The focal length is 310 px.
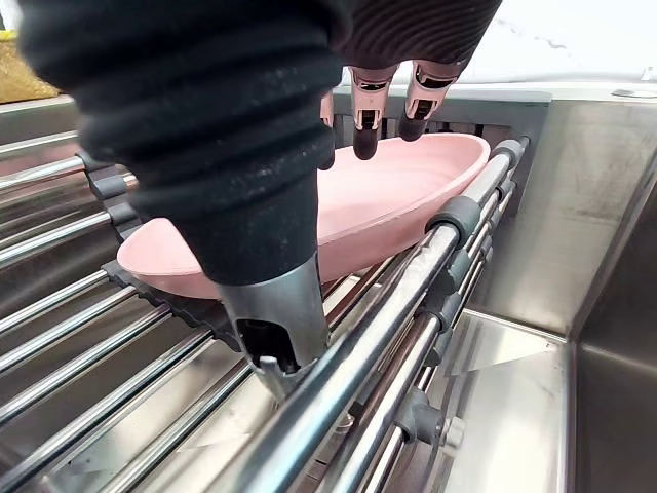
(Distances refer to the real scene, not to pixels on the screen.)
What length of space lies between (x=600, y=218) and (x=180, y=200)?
276 millimetres

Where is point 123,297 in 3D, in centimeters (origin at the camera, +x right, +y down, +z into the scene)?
(-12.4, 2.5, 19.4)

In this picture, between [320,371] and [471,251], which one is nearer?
[320,371]

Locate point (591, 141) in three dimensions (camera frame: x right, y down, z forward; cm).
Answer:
(17.6, -7.6, 20.1)

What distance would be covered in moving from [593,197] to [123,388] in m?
0.309

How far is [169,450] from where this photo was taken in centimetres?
14.2

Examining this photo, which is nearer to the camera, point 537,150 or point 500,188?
point 500,188

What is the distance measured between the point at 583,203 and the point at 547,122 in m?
0.063

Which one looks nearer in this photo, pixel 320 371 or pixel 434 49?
pixel 320 371

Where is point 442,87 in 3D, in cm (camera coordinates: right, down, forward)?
(4.9, -6.9, 12.6)

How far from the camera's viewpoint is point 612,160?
20.1 cm

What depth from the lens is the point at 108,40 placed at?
37 mm

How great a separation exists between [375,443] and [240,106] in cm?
6.9

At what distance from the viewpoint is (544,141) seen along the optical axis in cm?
21.2

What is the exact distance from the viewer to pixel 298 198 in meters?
0.055

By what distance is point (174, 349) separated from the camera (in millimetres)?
170

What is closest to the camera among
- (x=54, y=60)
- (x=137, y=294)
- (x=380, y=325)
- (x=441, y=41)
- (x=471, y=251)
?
(x=54, y=60)

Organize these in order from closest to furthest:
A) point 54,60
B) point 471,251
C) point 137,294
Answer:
point 54,60 → point 471,251 → point 137,294

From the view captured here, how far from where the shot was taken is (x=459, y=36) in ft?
0.268

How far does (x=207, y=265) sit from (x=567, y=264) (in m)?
0.279

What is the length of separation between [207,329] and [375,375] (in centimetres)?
11.6

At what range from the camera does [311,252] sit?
0.206 ft

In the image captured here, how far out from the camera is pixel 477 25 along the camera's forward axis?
79 mm
